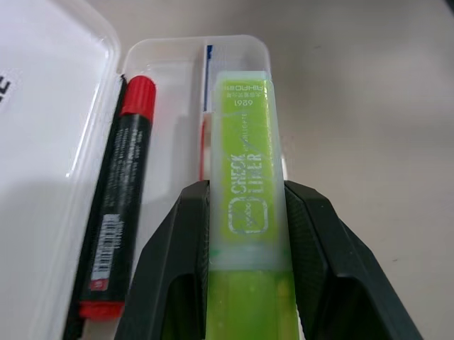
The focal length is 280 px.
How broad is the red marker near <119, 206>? approx. 1.6 cm
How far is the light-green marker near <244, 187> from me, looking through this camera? approx. 8.8 cm
